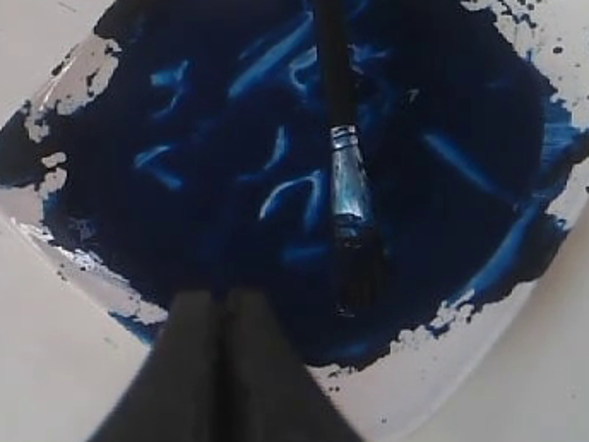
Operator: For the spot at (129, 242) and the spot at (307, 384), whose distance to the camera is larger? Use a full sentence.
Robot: In this photo, of the spot at (129, 242) and the spot at (307, 384), the more distant one is the spot at (129, 242).
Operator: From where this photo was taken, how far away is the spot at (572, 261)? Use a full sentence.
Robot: The camera is separated from the spot at (572, 261) by 34.1 centimeters.
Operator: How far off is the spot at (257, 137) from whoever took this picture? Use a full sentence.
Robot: Looking through the camera, the spot at (257, 137) is about 38.2 centimeters away.
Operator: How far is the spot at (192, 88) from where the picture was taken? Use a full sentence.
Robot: The distance from the camera to the spot at (192, 88) is 39.8 centimeters.
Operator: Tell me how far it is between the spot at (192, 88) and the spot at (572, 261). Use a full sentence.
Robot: Measured in 3D, the distance from the spot at (192, 88) to the spot at (572, 261) is 18.2 centimeters.
